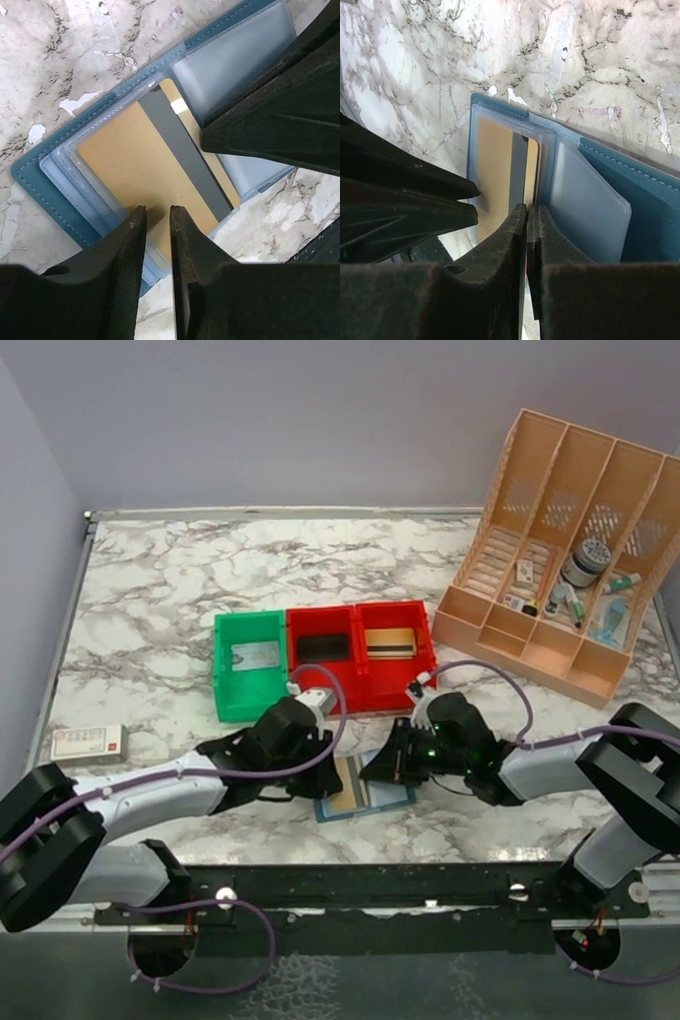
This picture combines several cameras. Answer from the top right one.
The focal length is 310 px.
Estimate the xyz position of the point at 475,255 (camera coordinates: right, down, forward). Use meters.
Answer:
(-0.009, 0.023, 0.086)

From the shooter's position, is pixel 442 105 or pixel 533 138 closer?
pixel 533 138

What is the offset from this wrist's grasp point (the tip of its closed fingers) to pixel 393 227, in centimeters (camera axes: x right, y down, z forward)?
(-7.2, 1.1, 2.1)

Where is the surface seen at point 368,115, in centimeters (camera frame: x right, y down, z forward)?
(-20.2, -7.8, 46.4)

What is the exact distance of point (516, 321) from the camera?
93mm

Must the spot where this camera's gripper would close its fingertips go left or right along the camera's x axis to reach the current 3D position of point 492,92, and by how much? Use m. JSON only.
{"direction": "left", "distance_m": 0.020}

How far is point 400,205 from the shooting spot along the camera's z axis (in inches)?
6.08

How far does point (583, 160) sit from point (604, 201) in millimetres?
19

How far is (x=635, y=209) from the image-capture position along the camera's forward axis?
0.11 m

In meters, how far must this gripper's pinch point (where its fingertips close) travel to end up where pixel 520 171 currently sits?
0.02

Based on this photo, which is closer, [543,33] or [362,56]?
[543,33]

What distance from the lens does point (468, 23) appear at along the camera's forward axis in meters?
0.20

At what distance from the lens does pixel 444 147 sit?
0.26 m

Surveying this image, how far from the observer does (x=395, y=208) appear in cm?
15.4

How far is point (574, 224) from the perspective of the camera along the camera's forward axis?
5.28 inches

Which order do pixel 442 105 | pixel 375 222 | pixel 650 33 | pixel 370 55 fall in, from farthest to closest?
1. pixel 370 55
2. pixel 442 105
3. pixel 375 222
4. pixel 650 33

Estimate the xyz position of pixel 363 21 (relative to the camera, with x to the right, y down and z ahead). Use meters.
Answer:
(-0.176, -0.180, 0.393)

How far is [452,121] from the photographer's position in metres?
0.24

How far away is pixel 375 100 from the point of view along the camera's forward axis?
416 mm

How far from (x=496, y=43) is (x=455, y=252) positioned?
0.19 meters

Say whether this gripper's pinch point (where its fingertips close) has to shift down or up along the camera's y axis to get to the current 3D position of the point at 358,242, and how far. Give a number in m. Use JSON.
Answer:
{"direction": "down", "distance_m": 0.020}

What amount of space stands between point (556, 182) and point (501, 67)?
75 millimetres

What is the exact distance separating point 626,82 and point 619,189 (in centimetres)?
4.1

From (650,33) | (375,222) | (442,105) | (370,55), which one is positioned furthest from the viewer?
(370,55)

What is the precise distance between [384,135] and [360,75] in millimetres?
114

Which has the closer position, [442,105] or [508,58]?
[508,58]
